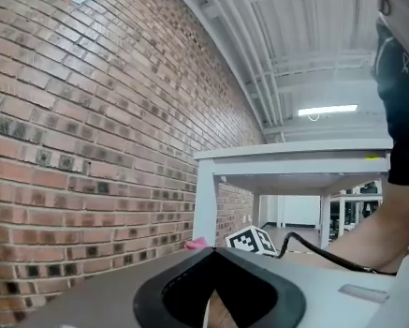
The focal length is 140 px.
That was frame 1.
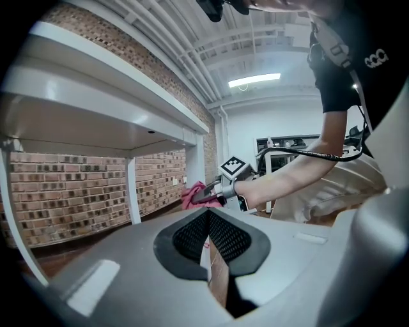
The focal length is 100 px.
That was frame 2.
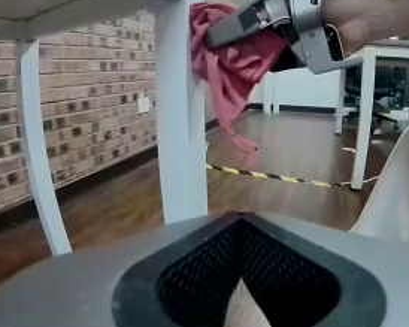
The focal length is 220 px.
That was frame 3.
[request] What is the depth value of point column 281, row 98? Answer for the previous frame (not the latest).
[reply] roughly 2113 mm
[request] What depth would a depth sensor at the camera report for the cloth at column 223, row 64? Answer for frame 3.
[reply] roughly 257 mm
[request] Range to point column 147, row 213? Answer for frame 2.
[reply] roughly 921 mm
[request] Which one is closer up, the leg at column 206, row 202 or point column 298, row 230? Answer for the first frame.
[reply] the leg at column 206, row 202
